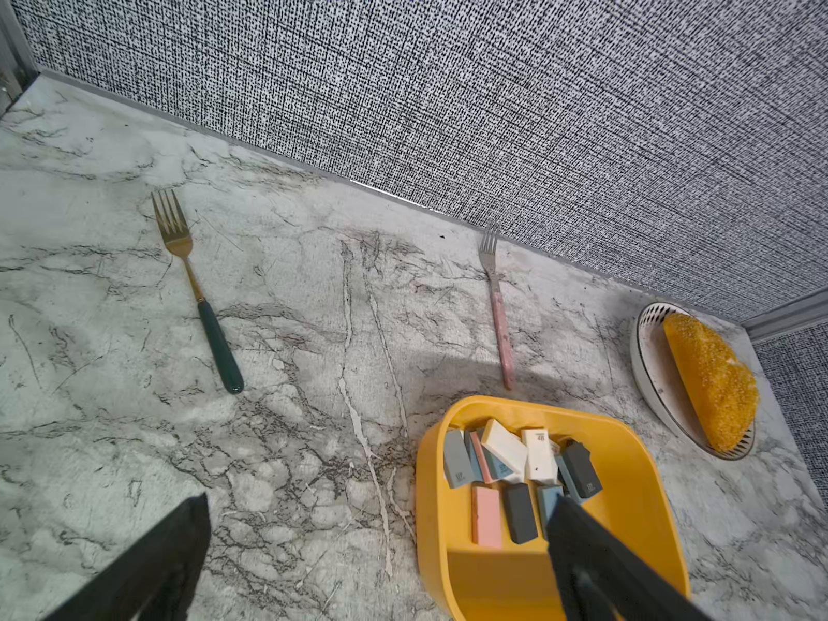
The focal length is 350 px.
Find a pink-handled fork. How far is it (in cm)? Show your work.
Position in the image: (486, 251)
Opposite edges: (486, 231), (507, 389)
Size in pixels = √((507 - 486)² + (389 - 231)²) = 159 px
True size ≈ 20.5 cm
Depth = focal length × true size / size in pixels = 350 × 20.5 / 159 = 45.1 cm
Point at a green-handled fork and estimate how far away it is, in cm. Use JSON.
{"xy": [172, 223], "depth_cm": 32.5}
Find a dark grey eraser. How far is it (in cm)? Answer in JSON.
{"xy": [458, 473], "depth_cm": 30.7}
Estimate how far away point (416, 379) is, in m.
0.354
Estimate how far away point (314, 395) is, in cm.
31.2
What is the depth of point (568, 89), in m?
0.367
